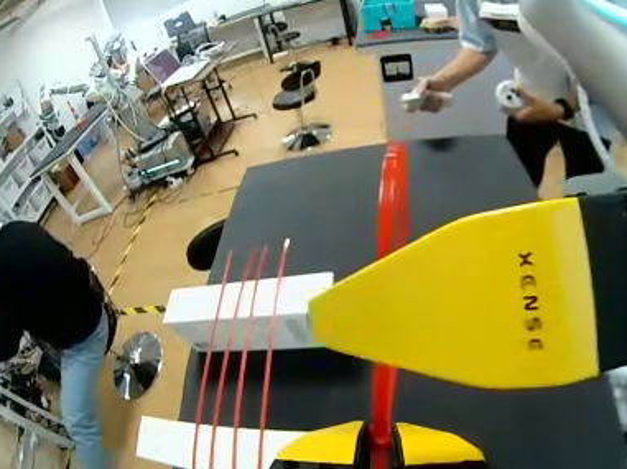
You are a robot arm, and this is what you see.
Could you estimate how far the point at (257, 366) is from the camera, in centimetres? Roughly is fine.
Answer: 53cm.
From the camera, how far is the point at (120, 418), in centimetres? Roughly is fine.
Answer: 142cm.
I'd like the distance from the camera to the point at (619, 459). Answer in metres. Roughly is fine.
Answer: 0.25m.
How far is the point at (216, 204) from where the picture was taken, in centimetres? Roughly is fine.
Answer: 233cm.
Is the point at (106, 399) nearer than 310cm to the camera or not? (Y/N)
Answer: Y.
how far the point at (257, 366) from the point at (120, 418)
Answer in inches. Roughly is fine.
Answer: 58in.
